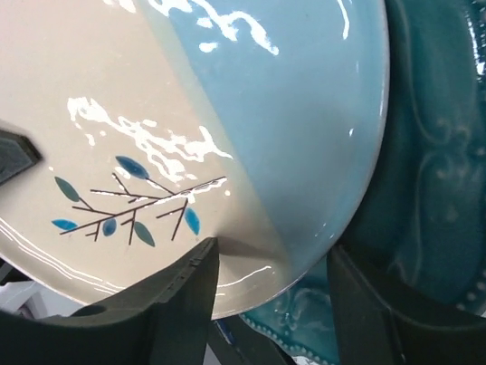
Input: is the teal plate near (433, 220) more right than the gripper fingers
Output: Yes.
